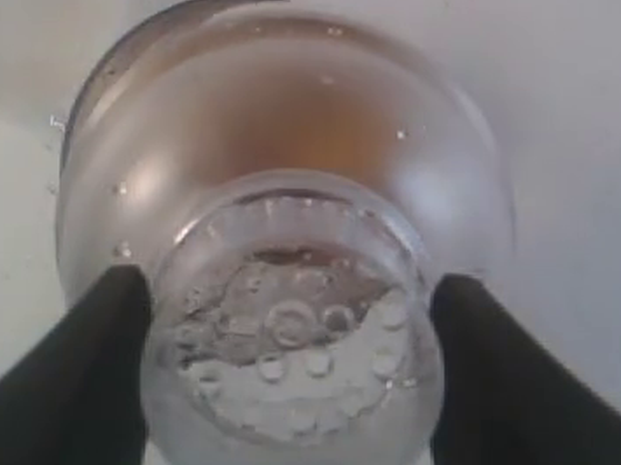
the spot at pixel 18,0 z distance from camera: 285 mm
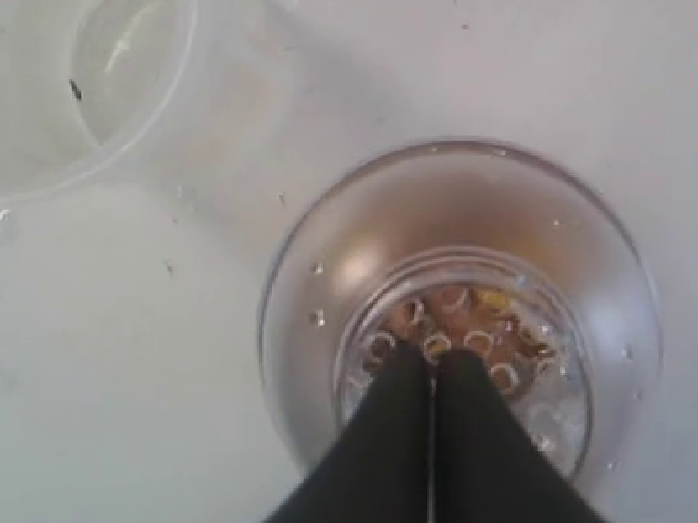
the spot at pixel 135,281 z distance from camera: 337 mm
